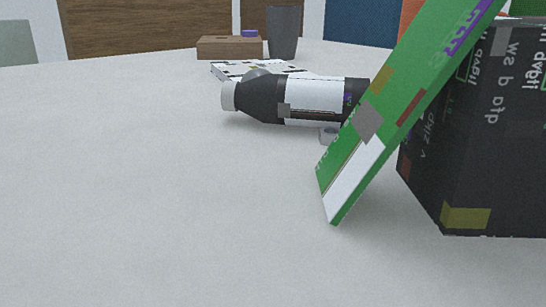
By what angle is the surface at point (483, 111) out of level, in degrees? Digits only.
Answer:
90
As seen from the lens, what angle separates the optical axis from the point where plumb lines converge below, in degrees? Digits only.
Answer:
64
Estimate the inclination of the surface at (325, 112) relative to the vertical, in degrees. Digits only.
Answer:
5
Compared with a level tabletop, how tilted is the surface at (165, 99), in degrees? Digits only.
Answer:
0
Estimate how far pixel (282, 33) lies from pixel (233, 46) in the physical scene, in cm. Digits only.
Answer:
9.6
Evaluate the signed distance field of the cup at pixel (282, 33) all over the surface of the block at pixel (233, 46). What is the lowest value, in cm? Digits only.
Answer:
0.9
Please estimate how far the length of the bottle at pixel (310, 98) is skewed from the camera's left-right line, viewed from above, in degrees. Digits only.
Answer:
10
